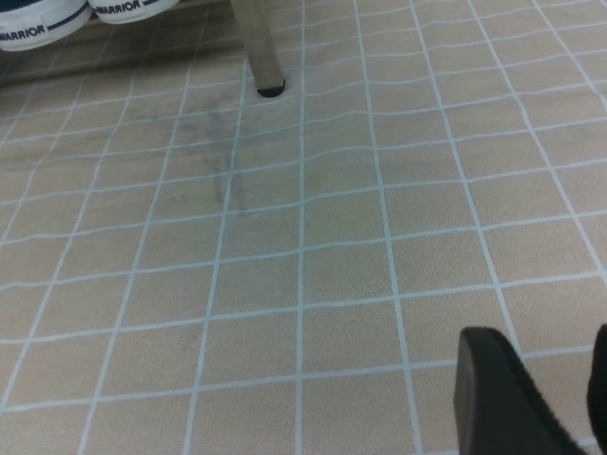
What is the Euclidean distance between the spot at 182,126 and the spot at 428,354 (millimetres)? 250 mm
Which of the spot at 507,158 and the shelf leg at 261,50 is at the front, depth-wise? the spot at 507,158
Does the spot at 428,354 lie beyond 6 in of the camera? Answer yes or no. yes
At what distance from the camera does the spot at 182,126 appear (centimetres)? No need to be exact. 41 cm
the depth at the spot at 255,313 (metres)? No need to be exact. 0.28 m
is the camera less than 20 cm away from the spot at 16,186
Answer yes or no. no
